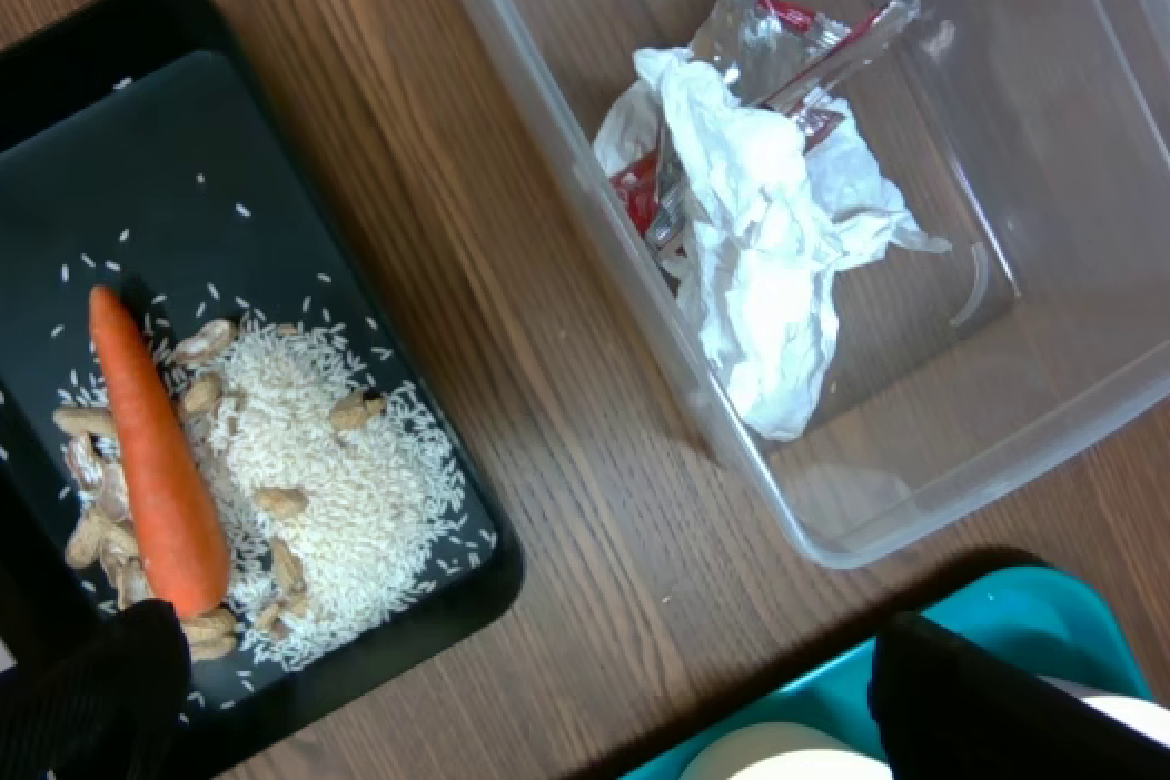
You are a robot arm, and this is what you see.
A lid slides in horizontally and hides the wrapper only after hiding the carrot. From which side of the image does it enter: left or right? Format: JSON Answer: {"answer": "left"}
If the carrot were dragged vertically to the bottom of the photo, would the bottom-left quarter contain it? Format: JSON Answer: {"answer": "yes"}
